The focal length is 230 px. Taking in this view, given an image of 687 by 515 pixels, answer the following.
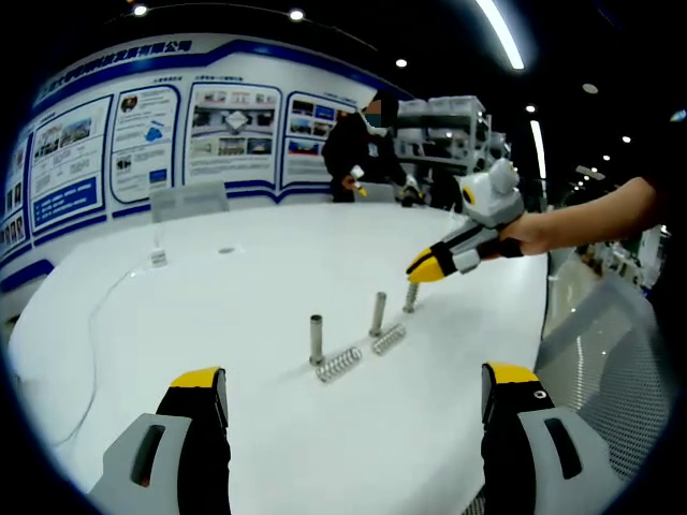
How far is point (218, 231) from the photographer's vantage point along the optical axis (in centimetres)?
64.2

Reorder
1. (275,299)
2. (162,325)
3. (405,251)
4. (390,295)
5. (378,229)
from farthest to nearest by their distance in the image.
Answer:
(378,229) > (405,251) > (390,295) > (275,299) > (162,325)

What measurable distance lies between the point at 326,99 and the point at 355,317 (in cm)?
275.9

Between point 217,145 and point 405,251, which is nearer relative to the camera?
point 405,251

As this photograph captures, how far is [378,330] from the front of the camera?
10.61 inches

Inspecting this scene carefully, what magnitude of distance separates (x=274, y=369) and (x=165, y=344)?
0.147m

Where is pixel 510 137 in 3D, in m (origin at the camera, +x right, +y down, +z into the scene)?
(3.038, -2.380, 3.021)

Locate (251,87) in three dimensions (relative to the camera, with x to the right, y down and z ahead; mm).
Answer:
(-971, -1736, 1585)

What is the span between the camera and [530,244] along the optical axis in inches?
8.92

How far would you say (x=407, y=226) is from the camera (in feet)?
2.942

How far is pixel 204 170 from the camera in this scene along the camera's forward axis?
1.658 m

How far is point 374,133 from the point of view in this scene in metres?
1.376

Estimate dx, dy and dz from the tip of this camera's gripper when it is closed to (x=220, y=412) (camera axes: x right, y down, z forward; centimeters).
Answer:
(-5.7, 0.3, -4.8)

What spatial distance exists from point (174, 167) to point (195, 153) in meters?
0.238

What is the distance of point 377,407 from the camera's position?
0.175 meters

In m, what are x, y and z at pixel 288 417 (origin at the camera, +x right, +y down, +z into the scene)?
(-0.052, 0.131, 0.155)

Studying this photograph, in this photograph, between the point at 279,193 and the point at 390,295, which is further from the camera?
the point at 279,193

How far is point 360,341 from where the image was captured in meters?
0.260

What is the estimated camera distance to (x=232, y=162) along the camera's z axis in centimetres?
181.8

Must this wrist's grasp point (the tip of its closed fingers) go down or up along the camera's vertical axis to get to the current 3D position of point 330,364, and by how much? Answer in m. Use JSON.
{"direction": "down", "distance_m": 0.042}

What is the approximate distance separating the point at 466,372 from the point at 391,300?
17.0cm

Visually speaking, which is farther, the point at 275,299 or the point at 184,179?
the point at 184,179

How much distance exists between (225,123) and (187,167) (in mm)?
546

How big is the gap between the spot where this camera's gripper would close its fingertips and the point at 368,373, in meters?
0.114

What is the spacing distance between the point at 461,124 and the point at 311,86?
1.791m

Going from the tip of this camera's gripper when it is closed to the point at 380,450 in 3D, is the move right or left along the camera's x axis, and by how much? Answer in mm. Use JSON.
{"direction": "right", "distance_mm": 20}

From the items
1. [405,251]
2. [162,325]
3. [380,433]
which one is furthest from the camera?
[405,251]
